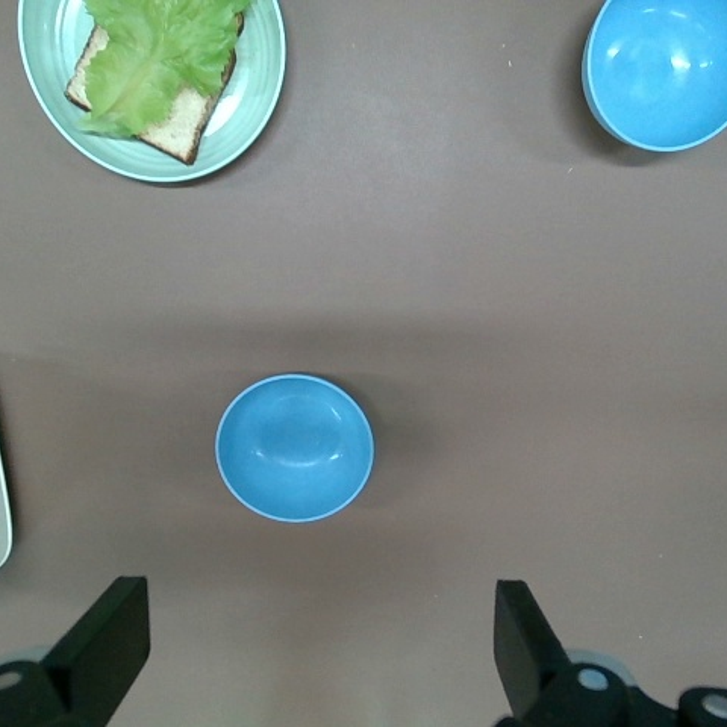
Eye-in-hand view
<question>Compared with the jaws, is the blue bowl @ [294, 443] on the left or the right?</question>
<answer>Left</answer>
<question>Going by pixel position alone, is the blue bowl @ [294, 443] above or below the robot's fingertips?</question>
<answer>Above</answer>
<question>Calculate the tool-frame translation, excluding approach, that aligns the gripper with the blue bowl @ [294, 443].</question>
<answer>0.05 m left, 0.04 m down</answer>
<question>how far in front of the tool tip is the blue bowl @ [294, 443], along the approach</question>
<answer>0.37 m</answer>
